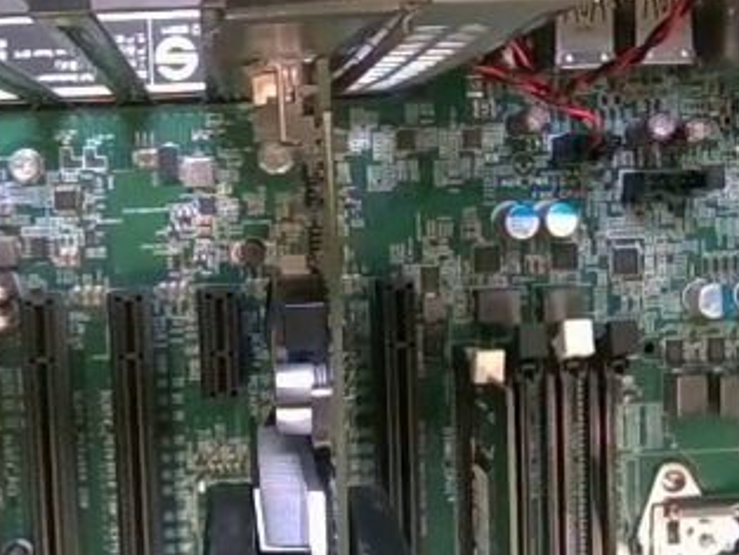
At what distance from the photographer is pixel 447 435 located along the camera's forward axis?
23.0 centimetres

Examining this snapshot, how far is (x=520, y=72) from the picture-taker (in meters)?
0.214

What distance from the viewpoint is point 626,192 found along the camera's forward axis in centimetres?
23.1

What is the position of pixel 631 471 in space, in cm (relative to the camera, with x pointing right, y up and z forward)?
(6.2, -4.6, 23.8)

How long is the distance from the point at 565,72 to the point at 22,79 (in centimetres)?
11.7

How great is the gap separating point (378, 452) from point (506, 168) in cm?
7.4

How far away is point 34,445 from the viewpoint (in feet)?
0.691

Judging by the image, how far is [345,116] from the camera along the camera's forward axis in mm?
219

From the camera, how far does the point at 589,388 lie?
22.8 cm

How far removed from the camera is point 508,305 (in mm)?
226

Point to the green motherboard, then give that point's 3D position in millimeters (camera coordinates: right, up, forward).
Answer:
(537, 263), at (39, 4, 229)

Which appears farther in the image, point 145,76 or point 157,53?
point 145,76

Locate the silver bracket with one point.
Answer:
[272, 98]

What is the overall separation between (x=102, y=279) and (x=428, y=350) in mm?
79

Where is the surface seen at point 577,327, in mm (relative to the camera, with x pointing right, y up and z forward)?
(44, -11, 213)

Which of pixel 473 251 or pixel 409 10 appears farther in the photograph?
pixel 473 251

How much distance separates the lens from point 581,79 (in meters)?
0.218

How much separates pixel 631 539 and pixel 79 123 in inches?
6.52

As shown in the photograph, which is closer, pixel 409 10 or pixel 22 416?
pixel 409 10
